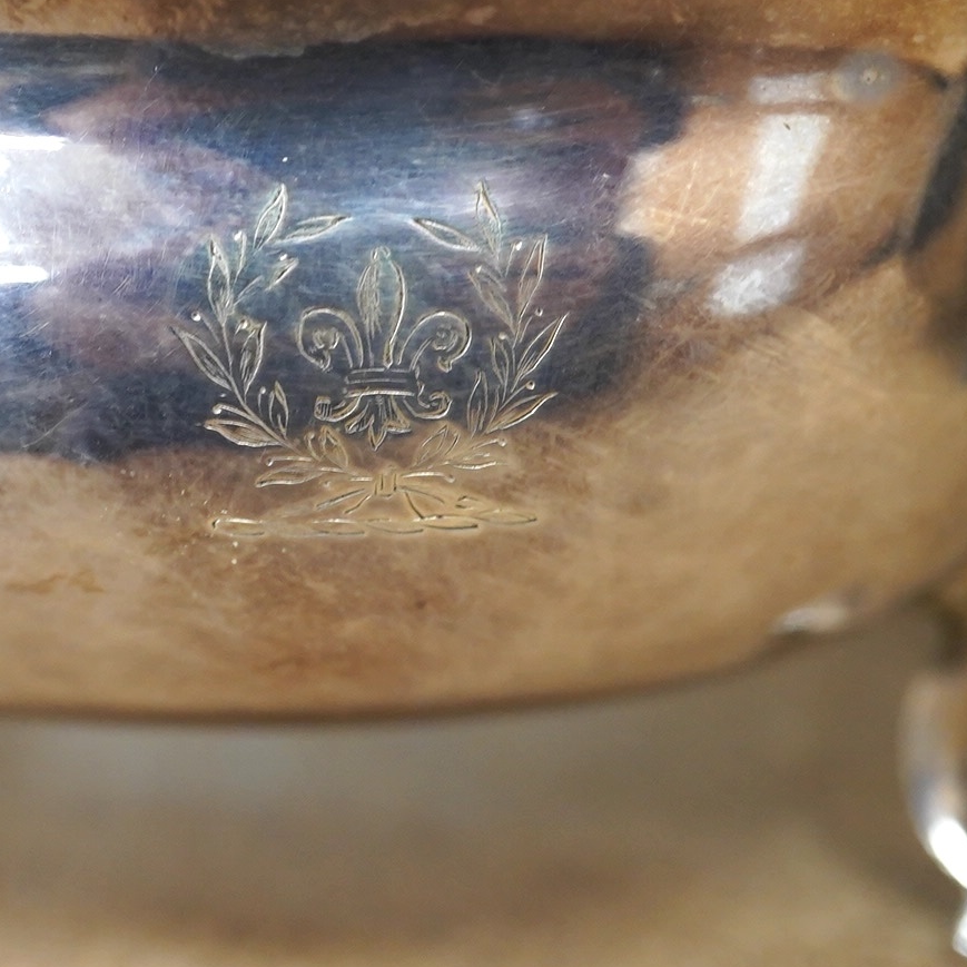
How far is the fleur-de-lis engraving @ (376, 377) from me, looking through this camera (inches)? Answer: about 6.9 in
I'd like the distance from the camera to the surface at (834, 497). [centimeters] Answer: about 18.4 cm
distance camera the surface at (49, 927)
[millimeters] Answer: about 209 mm
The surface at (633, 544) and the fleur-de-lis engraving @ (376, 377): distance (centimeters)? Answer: about 1.9 cm
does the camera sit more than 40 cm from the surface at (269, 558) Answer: no
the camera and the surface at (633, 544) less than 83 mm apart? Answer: no
